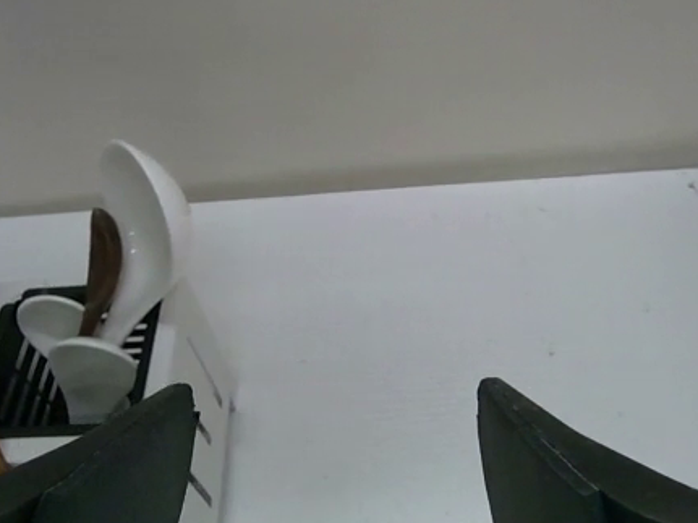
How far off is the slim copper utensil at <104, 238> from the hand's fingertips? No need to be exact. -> Approximately 20 cm.
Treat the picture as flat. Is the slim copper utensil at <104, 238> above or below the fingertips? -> Above.
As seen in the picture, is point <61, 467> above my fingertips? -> No.
